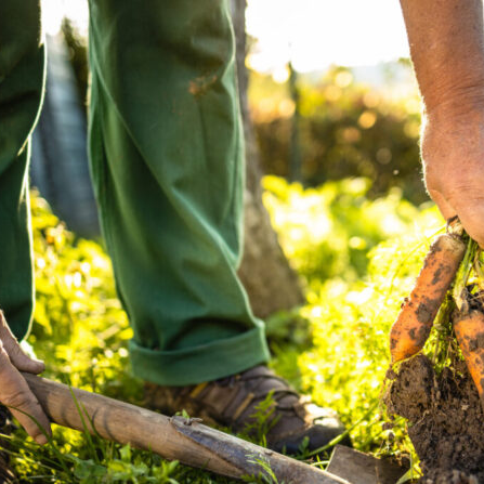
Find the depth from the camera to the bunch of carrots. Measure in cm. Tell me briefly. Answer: Depth: 63.0 centimetres.
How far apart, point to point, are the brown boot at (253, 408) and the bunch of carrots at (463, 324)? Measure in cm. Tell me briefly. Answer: Straight line: 31.4 centimetres.
